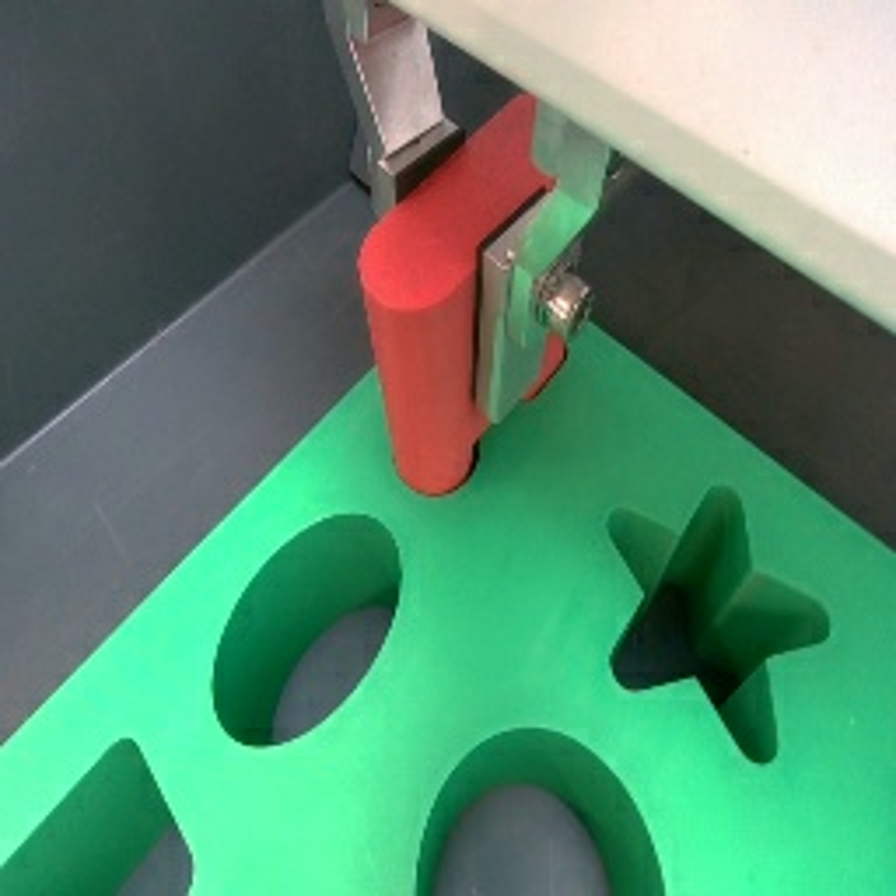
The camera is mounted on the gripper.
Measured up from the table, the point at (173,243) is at 2.3 cm.
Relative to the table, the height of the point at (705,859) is 4.7 cm.
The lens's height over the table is 18.6 cm.
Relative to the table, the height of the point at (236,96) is 5.2 cm.
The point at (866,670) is 4.9 cm above the table.
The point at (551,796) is 1.7 cm above the table.
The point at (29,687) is 0.0 cm above the table.
